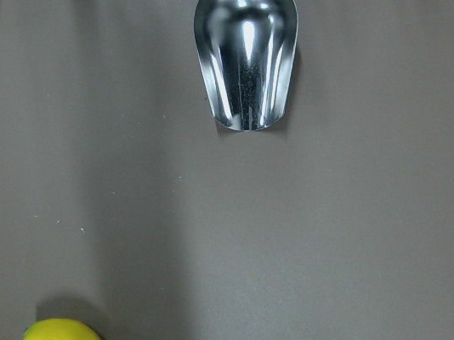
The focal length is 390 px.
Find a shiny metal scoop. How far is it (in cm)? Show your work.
Location: (246, 20)
Edges: (195, 31), (297, 31)
Apparent size = 297 - 195 = 102 px
Actual size ≈ 9.5 cm
Distance = focal length · actual size / apparent size = 390 · 9.5 / 102 = 36.3 cm
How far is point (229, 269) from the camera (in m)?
0.389
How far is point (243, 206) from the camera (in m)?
0.391
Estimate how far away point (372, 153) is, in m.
0.384
